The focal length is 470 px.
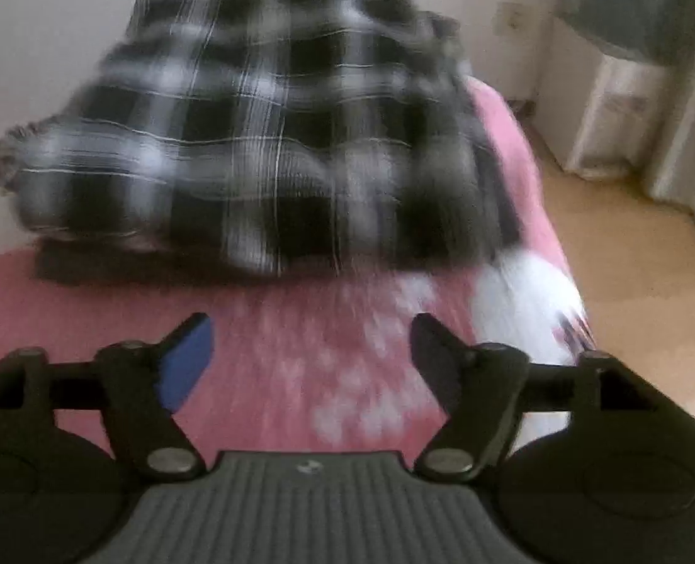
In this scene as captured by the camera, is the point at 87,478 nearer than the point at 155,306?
Yes

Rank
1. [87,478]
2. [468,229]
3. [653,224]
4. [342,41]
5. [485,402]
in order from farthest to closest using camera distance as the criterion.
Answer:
[653,224] > [342,41] > [468,229] > [485,402] > [87,478]

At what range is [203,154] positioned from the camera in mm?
230

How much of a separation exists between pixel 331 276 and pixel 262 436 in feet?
0.348

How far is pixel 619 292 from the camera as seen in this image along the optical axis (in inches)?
34.84

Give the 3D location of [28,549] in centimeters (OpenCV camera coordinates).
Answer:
(-3.6, 3.4, 3.9)

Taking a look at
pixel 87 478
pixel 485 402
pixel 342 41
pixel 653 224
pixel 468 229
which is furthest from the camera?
pixel 653 224

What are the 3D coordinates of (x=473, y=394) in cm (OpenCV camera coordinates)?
(2.3, 2.0, 7.9)

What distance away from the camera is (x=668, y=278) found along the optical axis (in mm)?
898

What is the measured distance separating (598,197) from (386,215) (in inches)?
42.01

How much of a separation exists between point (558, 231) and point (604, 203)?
0.636 ft

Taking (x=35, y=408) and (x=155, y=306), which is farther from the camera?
(x=155, y=306)

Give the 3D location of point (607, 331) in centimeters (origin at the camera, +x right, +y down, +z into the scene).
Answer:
(52.7, 11.5, 83.1)

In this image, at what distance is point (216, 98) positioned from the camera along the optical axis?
24.7 cm

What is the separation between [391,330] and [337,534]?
0.213 m

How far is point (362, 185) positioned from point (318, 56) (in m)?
0.102

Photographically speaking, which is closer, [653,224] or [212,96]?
[212,96]

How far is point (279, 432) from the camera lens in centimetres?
22.8

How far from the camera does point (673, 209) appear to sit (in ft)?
3.375

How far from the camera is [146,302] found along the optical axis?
10.64 inches

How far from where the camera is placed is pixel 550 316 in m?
0.267

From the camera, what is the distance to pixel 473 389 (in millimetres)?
81

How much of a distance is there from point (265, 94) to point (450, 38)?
136 mm
